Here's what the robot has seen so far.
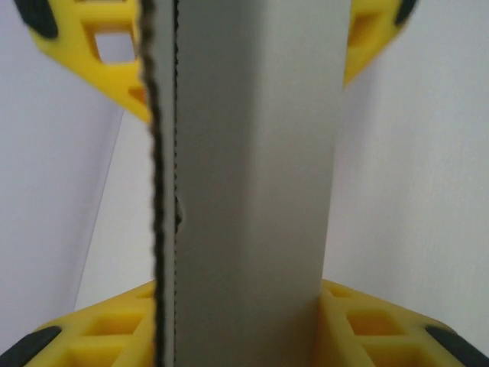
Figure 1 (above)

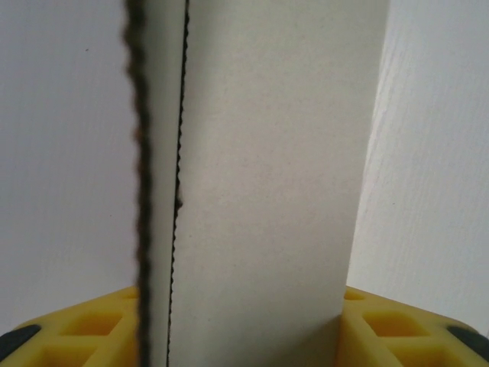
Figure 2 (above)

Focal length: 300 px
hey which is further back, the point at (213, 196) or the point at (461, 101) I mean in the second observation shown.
The point at (461, 101) sits farther back.
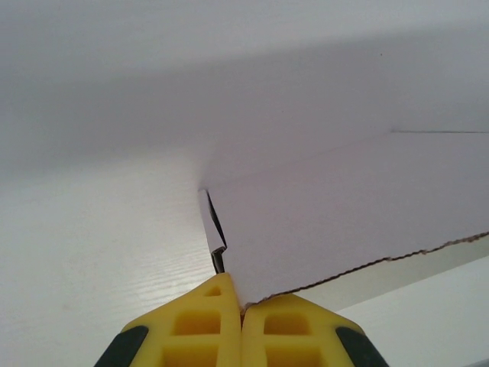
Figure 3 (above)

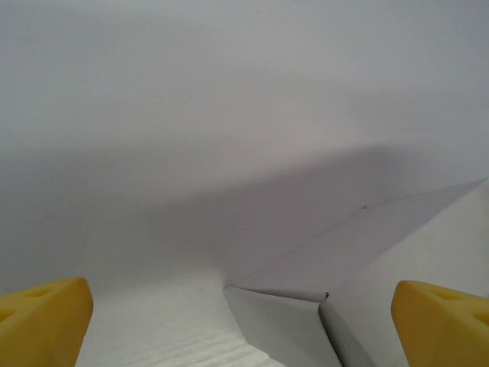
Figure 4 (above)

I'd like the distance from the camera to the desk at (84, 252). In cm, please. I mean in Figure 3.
19.5cm.
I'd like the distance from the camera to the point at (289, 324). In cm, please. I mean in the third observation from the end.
I'd say 6.8cm.
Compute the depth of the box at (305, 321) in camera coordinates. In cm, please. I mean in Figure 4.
Around 12.0cm.
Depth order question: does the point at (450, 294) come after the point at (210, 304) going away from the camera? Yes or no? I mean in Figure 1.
Yes
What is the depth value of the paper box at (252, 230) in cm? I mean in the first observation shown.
Close to 6.6cm.
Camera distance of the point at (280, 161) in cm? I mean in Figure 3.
21.1cm.
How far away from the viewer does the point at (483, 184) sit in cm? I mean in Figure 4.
About 17.8cm.
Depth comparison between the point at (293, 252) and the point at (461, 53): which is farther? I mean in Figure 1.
The point at (461, 53) lies farther out.
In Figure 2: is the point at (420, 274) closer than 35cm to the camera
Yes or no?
Yes
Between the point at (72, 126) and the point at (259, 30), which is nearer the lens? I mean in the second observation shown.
The point at (259, 30) is closer.
